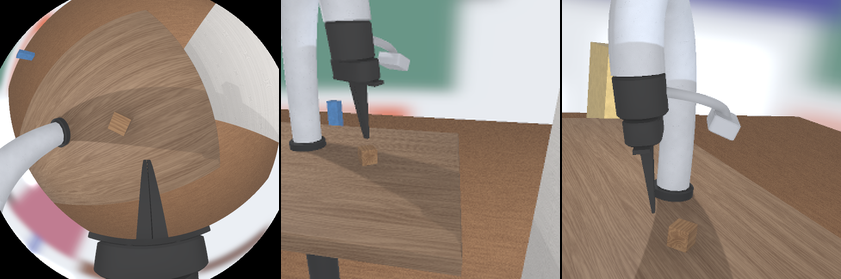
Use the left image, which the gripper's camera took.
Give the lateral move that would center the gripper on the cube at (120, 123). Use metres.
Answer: left 0.047 metres
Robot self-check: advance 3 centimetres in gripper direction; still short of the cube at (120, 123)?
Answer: yes
